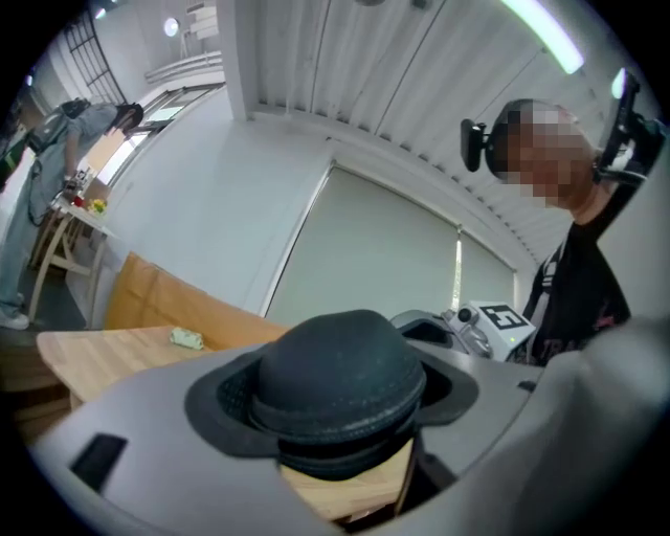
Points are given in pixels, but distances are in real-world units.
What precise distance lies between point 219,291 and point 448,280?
75.49 inches

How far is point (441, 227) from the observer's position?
60.12 inches

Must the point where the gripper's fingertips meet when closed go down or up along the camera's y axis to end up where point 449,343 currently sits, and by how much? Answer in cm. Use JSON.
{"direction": "down", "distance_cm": 3.4}

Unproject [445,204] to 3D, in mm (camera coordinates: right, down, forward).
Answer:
(1210, -690, 1471)

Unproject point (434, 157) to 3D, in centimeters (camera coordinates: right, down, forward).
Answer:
(102.3, -113.3, 127.6)

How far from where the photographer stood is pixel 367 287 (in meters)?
1.180

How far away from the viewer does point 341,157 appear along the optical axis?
53.58 inches

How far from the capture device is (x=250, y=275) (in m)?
0.871

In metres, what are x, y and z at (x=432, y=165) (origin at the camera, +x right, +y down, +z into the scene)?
(1.045, -1.091, 1.370)

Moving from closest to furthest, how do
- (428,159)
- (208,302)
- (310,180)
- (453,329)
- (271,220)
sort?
(453,329), (208,302), (271,220), (310,180), (428,159)

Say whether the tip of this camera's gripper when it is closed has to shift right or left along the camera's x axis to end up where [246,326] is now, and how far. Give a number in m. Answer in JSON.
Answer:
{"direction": "left", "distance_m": 0.495}

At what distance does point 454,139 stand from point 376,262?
1.406m

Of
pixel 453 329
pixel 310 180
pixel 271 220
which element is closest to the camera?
pixel 453 329

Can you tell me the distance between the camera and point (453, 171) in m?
1.313

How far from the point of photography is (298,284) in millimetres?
1073

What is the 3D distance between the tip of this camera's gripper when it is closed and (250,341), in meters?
0.865

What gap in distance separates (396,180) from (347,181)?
0.508 metres

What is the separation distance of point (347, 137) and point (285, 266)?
1.291 m

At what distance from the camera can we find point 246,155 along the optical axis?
1.054m

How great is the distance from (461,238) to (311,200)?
1.745 metres

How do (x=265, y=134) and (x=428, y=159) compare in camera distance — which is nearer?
(x=265, y=134)

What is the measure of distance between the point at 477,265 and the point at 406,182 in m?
1.340

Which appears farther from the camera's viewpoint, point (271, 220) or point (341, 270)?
point (341, 270)

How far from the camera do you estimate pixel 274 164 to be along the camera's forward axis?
42.64 inches

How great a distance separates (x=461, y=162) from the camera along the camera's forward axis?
1.187 meters

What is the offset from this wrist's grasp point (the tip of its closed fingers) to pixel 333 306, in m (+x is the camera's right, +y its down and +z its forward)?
(-0.024, 0.222, 0.977)

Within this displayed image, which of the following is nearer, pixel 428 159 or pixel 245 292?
pixel 245 292
